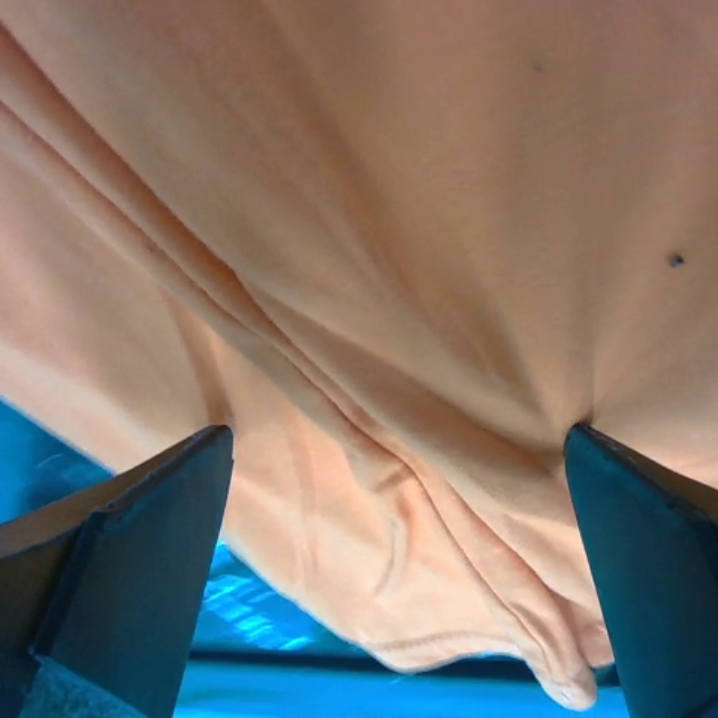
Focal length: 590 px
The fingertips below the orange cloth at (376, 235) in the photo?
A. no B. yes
B.
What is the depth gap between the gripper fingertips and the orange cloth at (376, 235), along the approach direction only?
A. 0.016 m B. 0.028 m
A.
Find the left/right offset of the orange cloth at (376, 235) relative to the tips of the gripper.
0.004 m to the left
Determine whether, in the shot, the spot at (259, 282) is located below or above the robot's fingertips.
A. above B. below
A.
